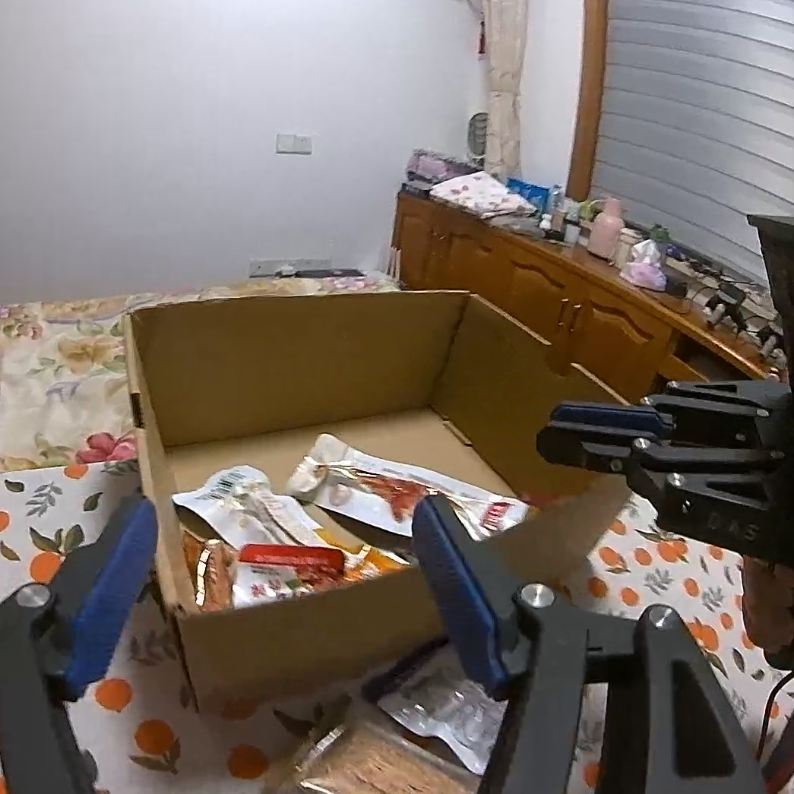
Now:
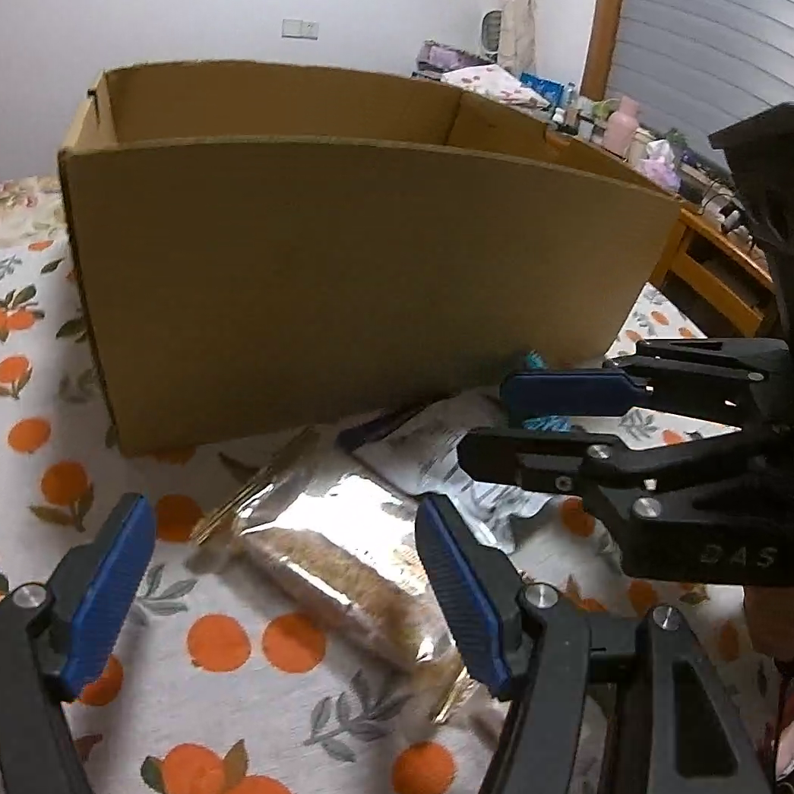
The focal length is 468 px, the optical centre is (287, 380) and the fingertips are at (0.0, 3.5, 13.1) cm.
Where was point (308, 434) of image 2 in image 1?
[345, 699]
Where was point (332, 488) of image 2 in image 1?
[367, 747]
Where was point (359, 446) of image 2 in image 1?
[380, 696]
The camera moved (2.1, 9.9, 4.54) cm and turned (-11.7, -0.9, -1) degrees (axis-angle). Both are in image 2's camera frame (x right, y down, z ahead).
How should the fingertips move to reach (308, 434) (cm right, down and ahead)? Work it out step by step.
Same point in image 1: (345, 699)
Lens distortion: too large to triangulate
Depth ≈ 18.1 cm
Right of the camera = (x - centre x) · depth / focal length = (308 - 287) · 18.1 / 468 = 0.8 cm
Down from the camera = (y - centre y) · depth / focal length = (434 - 380) · 18.1 / 468 = 2.1 cm
From the fingertips = (right, down, depth) - fingertips = (0.8, 2.1, 18.1) - (0.0, 3.5, 13.1) = (0.8, -1.4, 5.0) cm
Would the fingertips close on that exact spot? no
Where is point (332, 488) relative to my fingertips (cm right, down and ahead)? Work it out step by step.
Same point in image 1: (367, 747)
Lens distortion: too large to triangulate
Depth ≈ 15.7 cm
Right of the camera = (x - centre x) · depth / focal length = (332 - 287) · 15.7 / 468 = 1.5 cm
Down from the camera = (y - centre y) · depth / focal length = (488 - 380) · 15.7 / 468 = 3.6 cm
From the fingertips = (right, down, depth) - fingertips = (1.5, 3.6, 15.7) - (0.0, 3.5, 13.1) = (1.5, 0.1, 2.6) cm
Would the fingertips close on that exact spot? no
